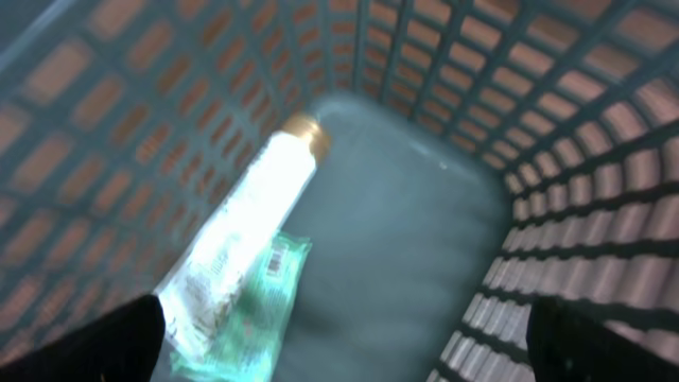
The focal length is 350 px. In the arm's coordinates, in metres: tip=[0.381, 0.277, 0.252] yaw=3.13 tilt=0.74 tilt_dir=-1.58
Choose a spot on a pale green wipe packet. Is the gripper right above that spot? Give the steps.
Pale green wipe packet: at (241, 357)
Where the gripper would land: (339, 298)
Error right in the image ≈ -0.077 m
Error up in the image ≈ -0.045 m
Image right, in the arm's axes = (cos(yaw), sin(yaw)) = (cos(3.13), sin(3.13)) = (-1.000, 0.012)
Image up, in the arm's axes = (-sin(yaw), cos(yaw)) = (-0.012, -1.000)
Move = error right * image right + error up * image up = -0.077 * (-1.000, 0.012) + (-0.045) * (-0.012, -1.000) = (0.078, 0.044) m
Target = tip + move = (0.381, 0.277) + (0.078, 0.044) = (0.459, 0.321) m
Length of the move = sqrt(0.078^2 + 0.044^2) = 0.090 m
Lined up (within 0.02 m)? 0.090 >= 0.02, so no
